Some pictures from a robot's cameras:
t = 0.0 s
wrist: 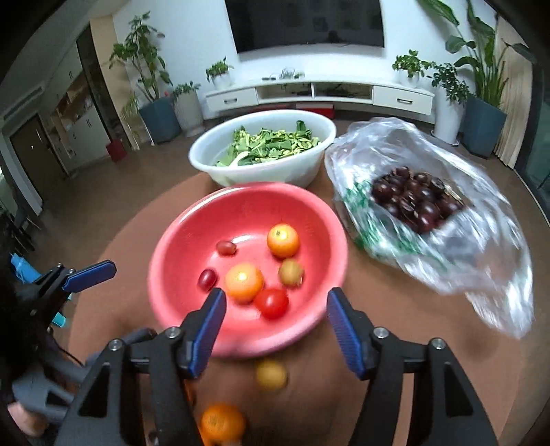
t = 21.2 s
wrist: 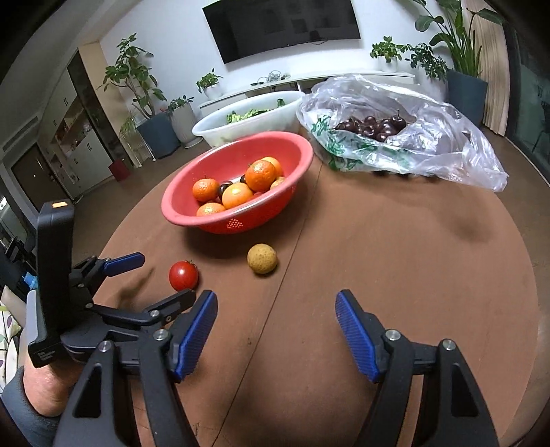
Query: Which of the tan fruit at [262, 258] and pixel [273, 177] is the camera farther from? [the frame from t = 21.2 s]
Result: pixel [273, 177]
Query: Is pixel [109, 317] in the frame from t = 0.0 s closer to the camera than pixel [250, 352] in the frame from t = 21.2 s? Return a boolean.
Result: false
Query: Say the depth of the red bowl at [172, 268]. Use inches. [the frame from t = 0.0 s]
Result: 8.2 inches
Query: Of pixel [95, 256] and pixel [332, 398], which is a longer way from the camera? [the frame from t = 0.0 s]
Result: pixel [95, 256]
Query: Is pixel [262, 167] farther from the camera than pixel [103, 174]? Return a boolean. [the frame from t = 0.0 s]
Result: false
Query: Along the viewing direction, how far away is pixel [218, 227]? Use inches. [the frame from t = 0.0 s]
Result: 10.4 inches
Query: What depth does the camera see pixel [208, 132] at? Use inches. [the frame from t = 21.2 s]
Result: 12.0 inches
